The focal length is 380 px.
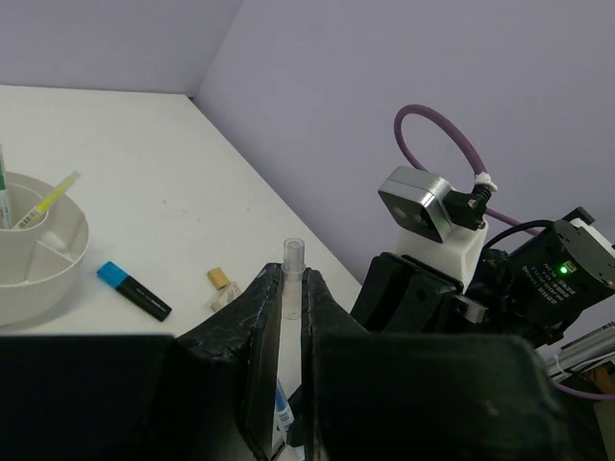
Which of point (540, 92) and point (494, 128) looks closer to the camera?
point (540, 92)

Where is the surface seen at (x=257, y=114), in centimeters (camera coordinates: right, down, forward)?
(-12.0, -28.3, 89.3)

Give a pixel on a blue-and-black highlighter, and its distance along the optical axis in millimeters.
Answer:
[135, 291], 485 millimeters

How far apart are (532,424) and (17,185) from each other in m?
0.458

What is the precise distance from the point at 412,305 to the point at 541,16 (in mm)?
616

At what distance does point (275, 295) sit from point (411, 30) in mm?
714

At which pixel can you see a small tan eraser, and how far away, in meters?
(222, 279), 0.593 meters

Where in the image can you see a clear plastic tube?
[293, 257]

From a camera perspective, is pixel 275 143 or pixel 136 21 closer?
pixel 136 21

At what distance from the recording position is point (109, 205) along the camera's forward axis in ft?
1.870

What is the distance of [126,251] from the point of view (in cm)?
53.4

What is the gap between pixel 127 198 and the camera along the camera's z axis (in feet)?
1.970

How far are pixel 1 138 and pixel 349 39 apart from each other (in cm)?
61.5

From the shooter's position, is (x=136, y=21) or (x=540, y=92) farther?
(x=136, y=21)

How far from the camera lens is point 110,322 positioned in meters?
0.454

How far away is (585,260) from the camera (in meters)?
0.236

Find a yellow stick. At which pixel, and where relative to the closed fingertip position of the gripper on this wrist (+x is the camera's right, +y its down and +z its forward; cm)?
(50,200), offset (-24.6, -5.0, 21.6)

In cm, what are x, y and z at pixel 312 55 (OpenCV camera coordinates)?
(1.1, -37.6, 78.9)

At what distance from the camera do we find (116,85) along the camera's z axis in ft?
2.514

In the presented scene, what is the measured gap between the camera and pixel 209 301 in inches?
22.19

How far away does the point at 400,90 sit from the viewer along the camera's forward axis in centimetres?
72.5
